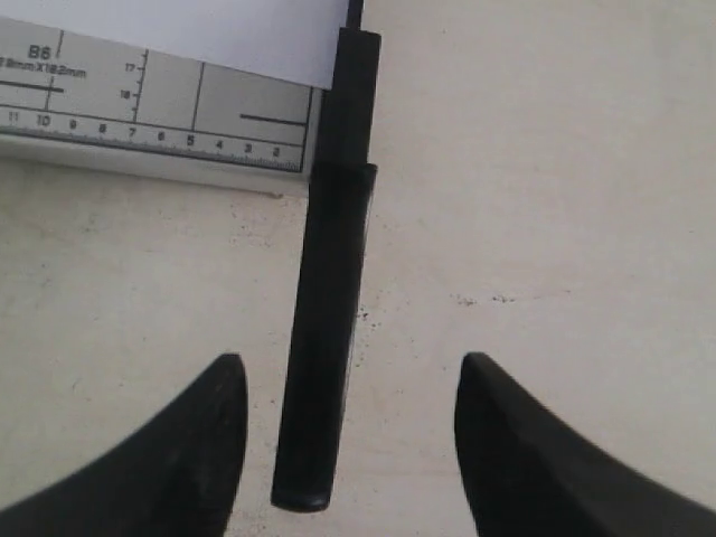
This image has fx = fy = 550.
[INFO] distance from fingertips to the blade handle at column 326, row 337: 2.7 centimetres
